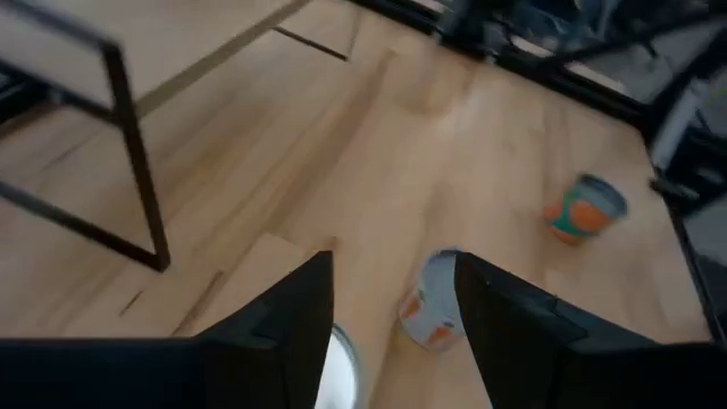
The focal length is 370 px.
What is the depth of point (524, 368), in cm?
6.9
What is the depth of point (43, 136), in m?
0.322
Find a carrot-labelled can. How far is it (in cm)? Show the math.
Position in the image: (432, 301)
Endpoints: (428, 258), (434, 350)
Size in pixels = sqrt((434 - 428)^2 + (350 - 258)^2) = 92 px
Actual size: about 7.4 cm
Depth = focal length * actual size / size in pixels = 370 * 7.4 / 92 = 29.8 cm
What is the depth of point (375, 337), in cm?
29.4
